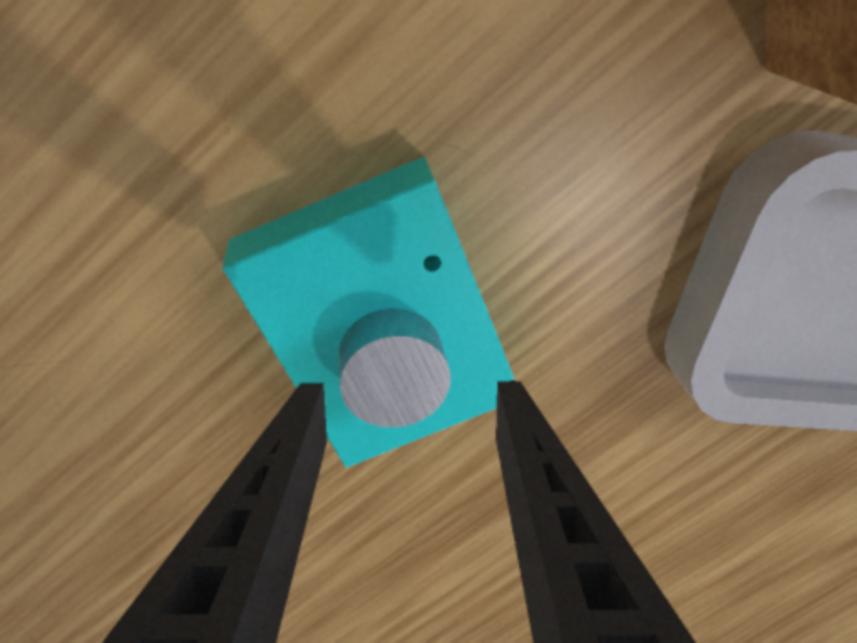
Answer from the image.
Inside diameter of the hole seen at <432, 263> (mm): 4
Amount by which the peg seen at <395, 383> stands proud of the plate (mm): 13
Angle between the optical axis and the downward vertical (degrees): 31
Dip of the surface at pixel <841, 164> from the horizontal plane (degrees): 0
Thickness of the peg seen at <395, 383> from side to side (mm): 25
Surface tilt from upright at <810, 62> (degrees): 0
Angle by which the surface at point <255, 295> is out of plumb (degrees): 90
